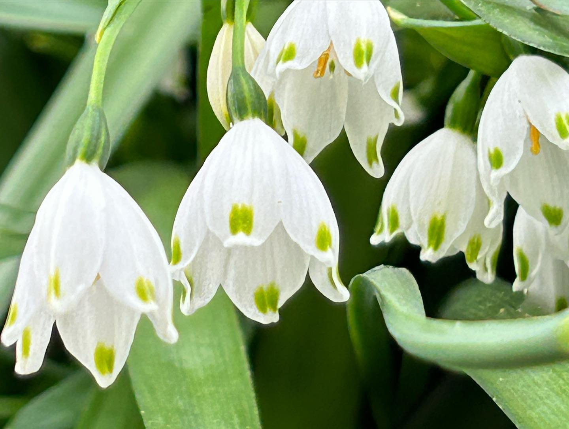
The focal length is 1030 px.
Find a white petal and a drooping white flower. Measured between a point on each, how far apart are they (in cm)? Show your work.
White petal: pixel (136, 261), depth ≈ 9.9 cm
Drooping white flower: pixel (255, 226), depth ≈ 10.1 cm
Difference across the image ≈ 1.2 cm
Depth difference = 10.1 - 9.9 = 0.2 cm
Distance = √(difference across the image² + depth difference²) = √(1.2² + 0.2²) = 1.2 cm
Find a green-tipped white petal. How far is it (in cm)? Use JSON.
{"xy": [70, 235], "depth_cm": 9.8}
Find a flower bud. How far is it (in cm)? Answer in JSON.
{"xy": [225, 67], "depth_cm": 12.0}
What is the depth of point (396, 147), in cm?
14.3
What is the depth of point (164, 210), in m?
0.136
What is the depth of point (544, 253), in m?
0.122
